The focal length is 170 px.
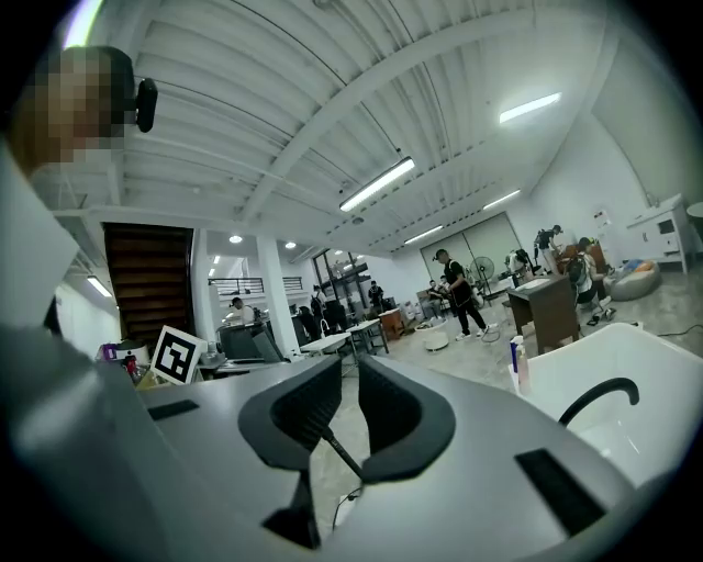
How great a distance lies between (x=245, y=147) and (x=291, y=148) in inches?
18.93

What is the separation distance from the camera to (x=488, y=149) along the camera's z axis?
1.83 m

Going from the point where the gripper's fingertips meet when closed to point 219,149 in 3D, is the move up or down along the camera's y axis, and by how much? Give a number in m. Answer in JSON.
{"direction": "up", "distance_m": 1.308}

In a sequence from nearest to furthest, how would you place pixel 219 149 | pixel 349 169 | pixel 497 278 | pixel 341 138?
pixel 219 149
pixel 341 138
pixel 349 169
pixel 497 278

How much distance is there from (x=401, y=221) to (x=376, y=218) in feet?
3.00

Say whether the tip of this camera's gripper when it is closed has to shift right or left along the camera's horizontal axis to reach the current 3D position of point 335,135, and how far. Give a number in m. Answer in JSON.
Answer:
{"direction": "left", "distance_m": 0.191}

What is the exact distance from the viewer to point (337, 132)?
1.45 meters

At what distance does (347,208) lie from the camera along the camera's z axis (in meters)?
2.35

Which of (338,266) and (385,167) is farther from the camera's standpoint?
(338,266)

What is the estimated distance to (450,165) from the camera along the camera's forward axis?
2.21 m

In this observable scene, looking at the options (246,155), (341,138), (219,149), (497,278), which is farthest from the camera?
(497,278)

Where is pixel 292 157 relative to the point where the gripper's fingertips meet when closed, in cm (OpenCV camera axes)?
(-61.2, -126.7, 131.7)

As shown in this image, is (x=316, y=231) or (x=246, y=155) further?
(x=316, y=231)

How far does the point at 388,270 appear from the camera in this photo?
5105mm

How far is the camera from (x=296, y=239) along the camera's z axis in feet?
9.73

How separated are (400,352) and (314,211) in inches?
122.59

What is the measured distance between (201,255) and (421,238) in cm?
518.4

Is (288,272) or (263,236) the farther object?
(288,272)

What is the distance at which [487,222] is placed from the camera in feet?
13.10

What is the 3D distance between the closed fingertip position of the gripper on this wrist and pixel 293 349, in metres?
2.23

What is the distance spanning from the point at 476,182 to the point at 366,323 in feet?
13.39

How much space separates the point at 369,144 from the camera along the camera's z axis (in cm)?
170.0

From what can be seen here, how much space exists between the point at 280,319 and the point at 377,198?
2.59 meters

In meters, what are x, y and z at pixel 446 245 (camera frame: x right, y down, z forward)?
(2.793, -0.964, 4.622)

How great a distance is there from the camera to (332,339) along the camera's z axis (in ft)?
8.21

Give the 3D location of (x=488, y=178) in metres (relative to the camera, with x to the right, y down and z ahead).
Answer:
(3.100, -2.286, 2.898)

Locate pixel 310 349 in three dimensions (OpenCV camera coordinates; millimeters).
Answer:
(-593, 987, 2130)
